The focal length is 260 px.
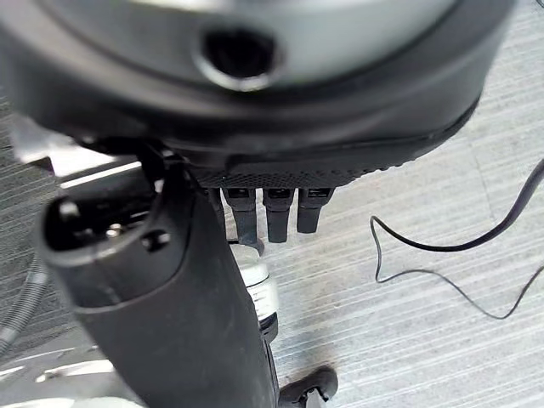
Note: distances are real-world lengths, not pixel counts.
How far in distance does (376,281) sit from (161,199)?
674 millimetres

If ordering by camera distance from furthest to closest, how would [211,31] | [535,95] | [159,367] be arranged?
[535,95] > [159,367] > [211,31]

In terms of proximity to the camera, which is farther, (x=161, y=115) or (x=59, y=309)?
(x=59, y=309)

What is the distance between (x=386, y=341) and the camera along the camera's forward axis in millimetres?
644

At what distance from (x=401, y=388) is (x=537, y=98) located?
2.656ft

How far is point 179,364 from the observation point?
67 mm

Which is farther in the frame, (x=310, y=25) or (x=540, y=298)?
(x=540, y=298)

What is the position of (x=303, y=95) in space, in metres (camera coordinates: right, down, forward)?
(0.006, -0.023, 0.051)

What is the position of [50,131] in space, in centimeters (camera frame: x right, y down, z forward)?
(-4.6, -1.7, 5.3)

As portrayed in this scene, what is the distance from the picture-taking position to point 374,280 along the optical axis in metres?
0.643

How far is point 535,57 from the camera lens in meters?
0.643

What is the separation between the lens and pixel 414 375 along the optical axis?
0.645 meters

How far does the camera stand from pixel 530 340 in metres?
0.645

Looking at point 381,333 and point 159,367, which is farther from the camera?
point 381,333

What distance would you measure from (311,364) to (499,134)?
29.14 inches

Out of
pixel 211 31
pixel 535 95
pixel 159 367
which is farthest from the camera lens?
pixel 535 95

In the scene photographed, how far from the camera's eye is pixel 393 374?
645 mm

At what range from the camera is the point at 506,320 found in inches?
25.41

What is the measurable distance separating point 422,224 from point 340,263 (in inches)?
8.88

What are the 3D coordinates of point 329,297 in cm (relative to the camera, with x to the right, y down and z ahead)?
(14.6, 20.9, 64.6)

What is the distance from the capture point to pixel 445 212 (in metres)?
0.640

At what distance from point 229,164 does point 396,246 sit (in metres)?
0.663

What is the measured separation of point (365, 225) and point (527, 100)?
0.521m
